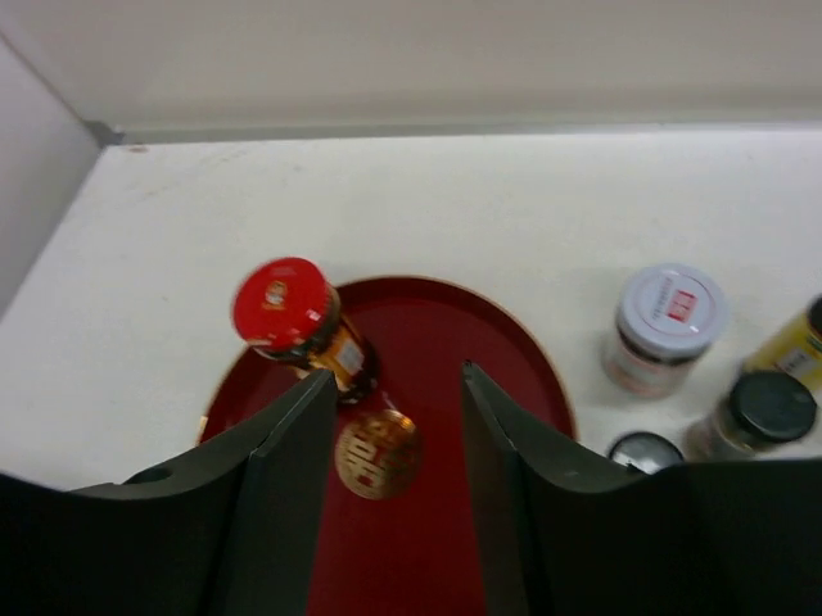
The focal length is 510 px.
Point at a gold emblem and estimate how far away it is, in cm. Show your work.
Position in the image: (376, 453)
Opposite edges: (340, 480), (416, 427)
Size in pixels = √((416 - 340)² + (480 - 427)²) = 93 px
Actual size ≈ 7.2 cm
Distance from the camera = focal length × actual size / size in pixels = 510 × 7.2 / 93 = 39.5 cm
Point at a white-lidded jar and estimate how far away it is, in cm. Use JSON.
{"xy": [662, 321], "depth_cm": 30.7}
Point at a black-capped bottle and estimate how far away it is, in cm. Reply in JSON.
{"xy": [760, 413], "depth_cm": 26.4}
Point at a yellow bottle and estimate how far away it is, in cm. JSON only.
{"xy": [794, 344], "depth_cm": 29.9}
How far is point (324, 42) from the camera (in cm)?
51.7
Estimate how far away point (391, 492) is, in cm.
38.2
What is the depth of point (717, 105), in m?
0.49
